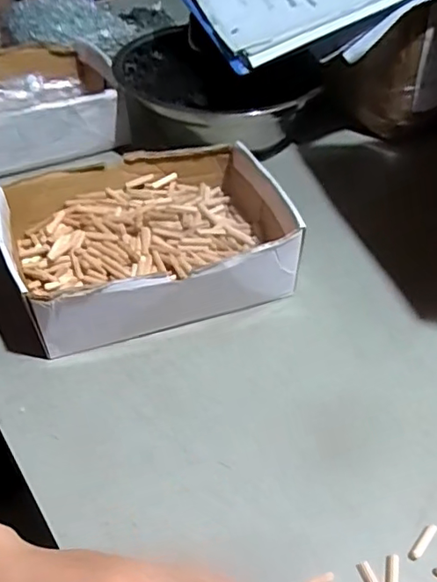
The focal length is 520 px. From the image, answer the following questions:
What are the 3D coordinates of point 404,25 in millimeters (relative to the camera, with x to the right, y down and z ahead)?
(200, -261, 676)

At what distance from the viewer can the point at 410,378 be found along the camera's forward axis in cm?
43.1

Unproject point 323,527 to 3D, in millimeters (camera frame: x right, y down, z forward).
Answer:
(73, 162, 325)

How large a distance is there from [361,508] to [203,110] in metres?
0.478

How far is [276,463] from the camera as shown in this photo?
1.199ft

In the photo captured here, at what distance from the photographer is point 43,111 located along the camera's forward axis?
2.207 ft

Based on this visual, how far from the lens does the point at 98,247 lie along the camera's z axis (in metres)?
0.514

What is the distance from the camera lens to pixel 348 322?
484mm

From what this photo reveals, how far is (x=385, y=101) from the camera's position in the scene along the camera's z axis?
733 millimetres

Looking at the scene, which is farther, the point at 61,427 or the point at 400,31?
the point at 400,31

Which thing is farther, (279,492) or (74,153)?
(74,153)

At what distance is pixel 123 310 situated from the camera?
44.0cm

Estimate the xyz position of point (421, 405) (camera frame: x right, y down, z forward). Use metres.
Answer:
(0.164, 0.094, 0.408)

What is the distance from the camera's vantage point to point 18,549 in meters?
0.276

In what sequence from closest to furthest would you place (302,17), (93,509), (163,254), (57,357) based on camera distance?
(93,509)
(57,357)
(163,254)
(302,17)

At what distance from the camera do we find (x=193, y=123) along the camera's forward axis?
0.672 metres

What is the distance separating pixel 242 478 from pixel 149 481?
6.8 cm

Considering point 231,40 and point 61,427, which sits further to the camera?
point 231,40

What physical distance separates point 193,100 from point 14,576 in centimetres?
55.3

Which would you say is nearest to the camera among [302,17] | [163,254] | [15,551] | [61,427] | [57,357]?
[15,551]

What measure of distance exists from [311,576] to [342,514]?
0.055 meters

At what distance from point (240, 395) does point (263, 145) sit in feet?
1.258

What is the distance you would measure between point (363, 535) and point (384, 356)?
0.173 metres
